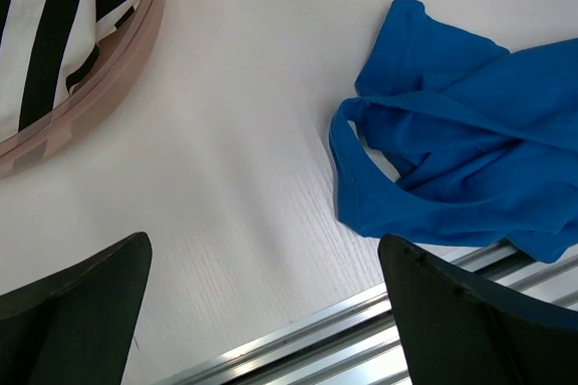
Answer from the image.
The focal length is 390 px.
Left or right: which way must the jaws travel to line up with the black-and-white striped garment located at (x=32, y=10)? left
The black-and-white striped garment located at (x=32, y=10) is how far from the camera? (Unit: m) 0.271m
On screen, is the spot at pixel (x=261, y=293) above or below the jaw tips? below
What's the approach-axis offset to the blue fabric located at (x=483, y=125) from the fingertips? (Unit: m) 0.159m
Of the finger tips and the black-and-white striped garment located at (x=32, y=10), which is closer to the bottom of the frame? the finger tips
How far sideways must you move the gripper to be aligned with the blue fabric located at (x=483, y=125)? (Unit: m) 0.167m to the right
